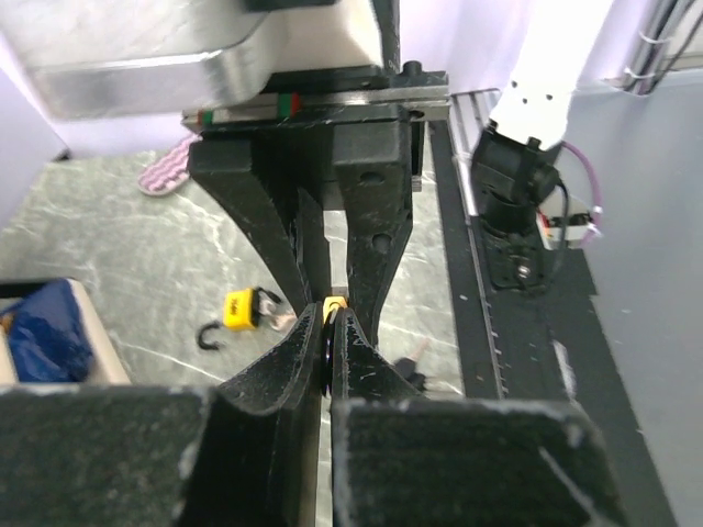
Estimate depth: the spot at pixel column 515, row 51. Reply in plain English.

The spot at pixel column 515, row 51 appears at a camera distance of 66.8 centimetres.

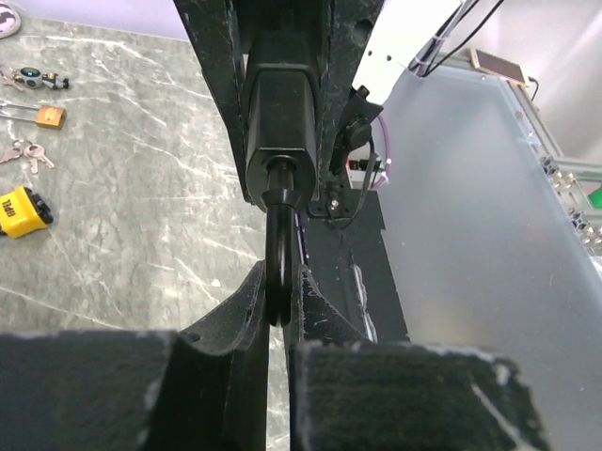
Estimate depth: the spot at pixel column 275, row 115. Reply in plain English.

The spot at pixel column 275, row 115 appears at a camera distance of 12.2 centimetres.

